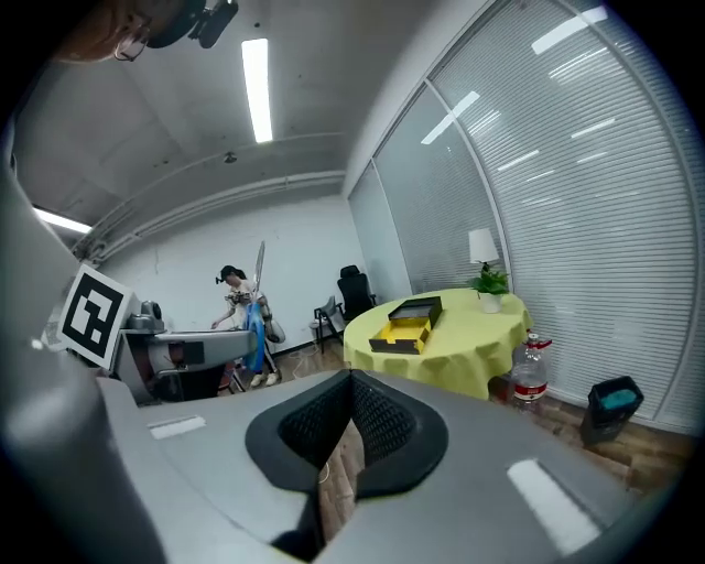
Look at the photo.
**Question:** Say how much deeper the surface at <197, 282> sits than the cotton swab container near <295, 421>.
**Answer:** not visible

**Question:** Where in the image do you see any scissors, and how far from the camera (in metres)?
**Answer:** not in the image

